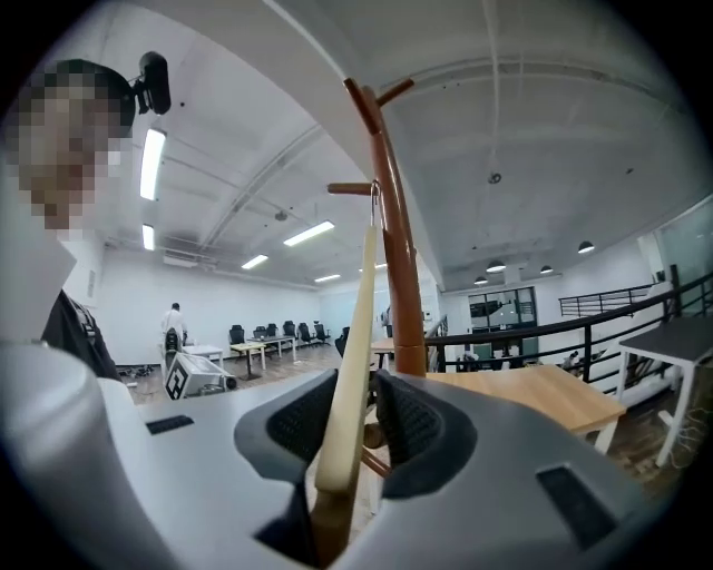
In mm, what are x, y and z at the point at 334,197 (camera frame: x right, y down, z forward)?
(-441, -1765, 3094)

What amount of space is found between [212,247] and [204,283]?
110.7cm

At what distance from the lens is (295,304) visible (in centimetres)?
674.8

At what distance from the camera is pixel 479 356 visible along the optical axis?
661.5 centimetres

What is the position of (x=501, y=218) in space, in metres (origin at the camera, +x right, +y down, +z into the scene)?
(3.737, -1.752, 3.378)

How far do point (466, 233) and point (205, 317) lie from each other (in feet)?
26.147

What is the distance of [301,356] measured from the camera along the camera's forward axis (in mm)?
4979

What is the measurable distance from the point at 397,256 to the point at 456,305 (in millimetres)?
8344

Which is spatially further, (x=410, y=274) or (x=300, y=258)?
(x=300, y=258)

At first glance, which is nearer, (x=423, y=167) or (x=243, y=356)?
(x=423, y=167)

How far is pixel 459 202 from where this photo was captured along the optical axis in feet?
9.839

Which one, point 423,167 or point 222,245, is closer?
point 423,167

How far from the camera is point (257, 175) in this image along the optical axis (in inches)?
77.80

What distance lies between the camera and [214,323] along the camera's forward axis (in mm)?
4150

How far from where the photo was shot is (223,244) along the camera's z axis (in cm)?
423.4

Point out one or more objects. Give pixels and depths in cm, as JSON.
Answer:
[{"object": "rack pole", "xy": [396, 257], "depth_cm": 16.7}]

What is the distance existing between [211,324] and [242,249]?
252.8 cm

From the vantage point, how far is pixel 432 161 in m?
2.115
